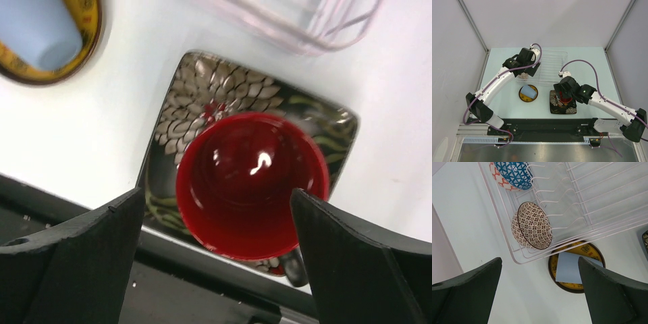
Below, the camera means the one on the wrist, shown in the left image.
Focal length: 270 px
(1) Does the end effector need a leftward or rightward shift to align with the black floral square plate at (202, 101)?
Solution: Left, that's it.
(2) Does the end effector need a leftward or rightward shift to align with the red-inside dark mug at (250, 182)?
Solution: Right, that's it.
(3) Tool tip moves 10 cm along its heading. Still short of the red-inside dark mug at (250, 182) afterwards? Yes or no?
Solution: No
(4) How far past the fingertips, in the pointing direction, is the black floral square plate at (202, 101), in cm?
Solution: 14.1 cm more.
